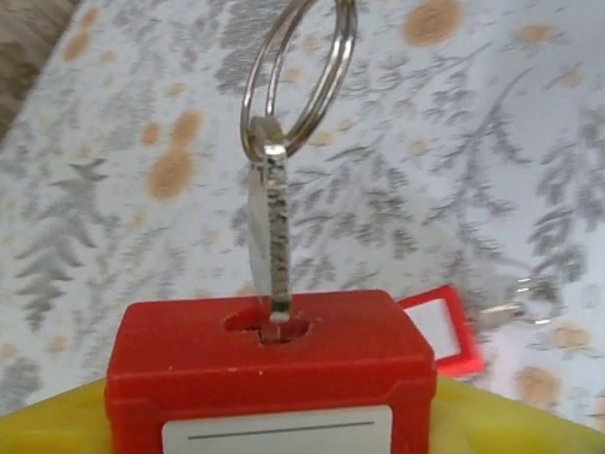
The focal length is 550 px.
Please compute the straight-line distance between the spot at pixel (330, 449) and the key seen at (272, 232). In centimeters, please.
3

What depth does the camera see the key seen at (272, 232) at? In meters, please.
0.07

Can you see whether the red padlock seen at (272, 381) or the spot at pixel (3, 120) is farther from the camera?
spot at pixel (3, 120)

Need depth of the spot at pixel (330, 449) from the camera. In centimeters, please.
7

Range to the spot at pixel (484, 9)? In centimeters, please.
35

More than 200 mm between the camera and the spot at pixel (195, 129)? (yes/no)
Yes.

